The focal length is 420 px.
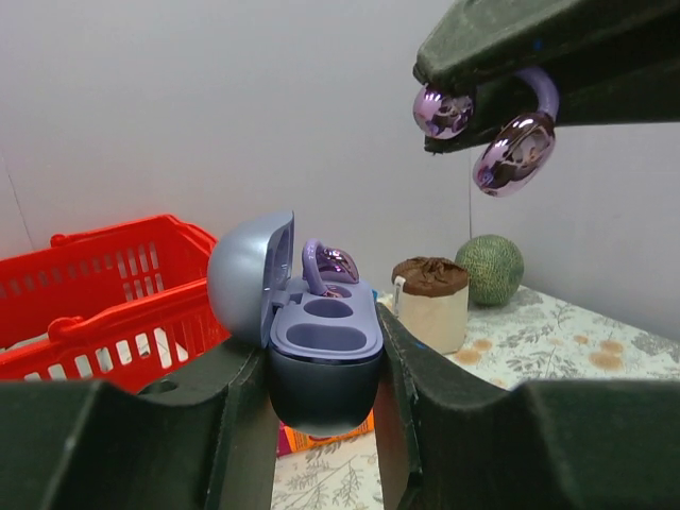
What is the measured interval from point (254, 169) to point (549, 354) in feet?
1.72

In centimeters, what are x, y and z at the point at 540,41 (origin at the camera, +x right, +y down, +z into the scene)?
(4.0, -4.1, 7.8)

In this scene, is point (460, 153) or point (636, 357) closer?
point (636, 357)

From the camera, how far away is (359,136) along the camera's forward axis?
0.74 m

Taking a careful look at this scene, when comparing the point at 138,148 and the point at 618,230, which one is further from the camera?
the point at 618,230

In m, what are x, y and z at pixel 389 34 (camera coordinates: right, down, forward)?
(0.099, -0.384, 0.709)

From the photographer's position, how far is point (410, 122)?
778 mm

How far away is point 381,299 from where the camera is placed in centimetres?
82.3

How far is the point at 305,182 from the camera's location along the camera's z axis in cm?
71.2

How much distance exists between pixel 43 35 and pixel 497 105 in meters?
0.61

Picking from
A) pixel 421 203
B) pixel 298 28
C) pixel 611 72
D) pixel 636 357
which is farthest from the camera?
pixel 421 203

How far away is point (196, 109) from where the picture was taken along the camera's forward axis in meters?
0.60

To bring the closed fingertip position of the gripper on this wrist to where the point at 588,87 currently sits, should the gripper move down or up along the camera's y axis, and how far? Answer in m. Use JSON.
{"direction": "up", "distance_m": 0.055}

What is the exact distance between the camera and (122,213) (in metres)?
0.59

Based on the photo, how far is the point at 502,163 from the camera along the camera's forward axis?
0.08m

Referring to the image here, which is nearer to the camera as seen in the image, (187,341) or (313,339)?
(313,339)

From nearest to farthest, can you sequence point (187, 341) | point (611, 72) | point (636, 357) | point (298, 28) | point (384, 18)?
point (611, 72)
point (187, 341)
point (636, 357)
point (298, 28)
point (384, 18)

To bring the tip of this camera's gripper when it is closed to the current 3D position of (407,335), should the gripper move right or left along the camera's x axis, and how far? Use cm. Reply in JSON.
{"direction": "right", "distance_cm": 2.1}

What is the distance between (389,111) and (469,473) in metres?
0.77

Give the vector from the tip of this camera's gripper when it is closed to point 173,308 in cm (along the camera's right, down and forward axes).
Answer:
(-13.2, 2.4, 20.2)

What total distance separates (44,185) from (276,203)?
32.6 cm

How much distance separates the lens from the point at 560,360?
1.899 feet

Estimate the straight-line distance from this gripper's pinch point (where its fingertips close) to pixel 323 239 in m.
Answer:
0.61

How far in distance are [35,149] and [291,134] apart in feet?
1.16

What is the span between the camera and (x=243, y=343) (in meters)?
0.10

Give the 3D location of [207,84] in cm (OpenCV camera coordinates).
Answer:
(-17.9, -25.2, 59.9)

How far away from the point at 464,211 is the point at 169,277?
621 mm
